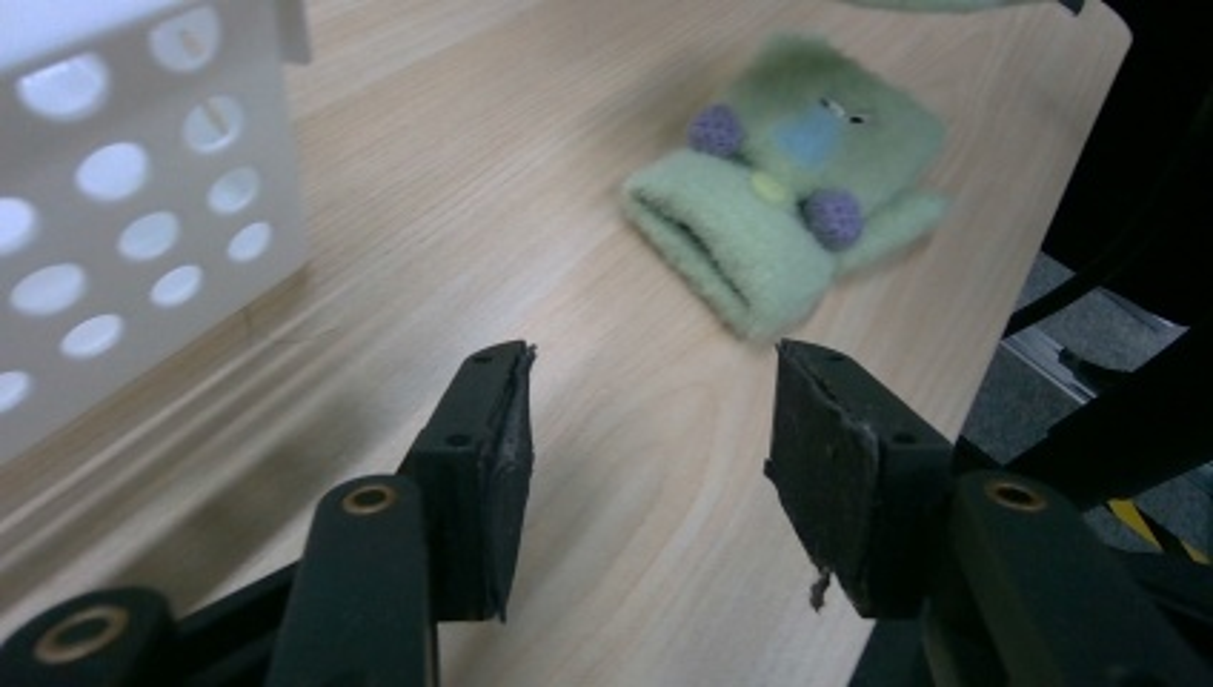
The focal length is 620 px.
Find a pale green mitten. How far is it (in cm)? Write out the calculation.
Location: (768, 207)
Endpoints: (715, 103), (869, 261)
Apparent span = √((869 - 715)² + (261 - 103)²) = 221 px
Physical span ≈ 6.4 cm
Depth = focal length · physical span / apparent span = 620 · 6.4 / 221 = 18.0 cm
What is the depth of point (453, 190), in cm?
16.6
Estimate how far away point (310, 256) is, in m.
0.145
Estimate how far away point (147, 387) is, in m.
0.122
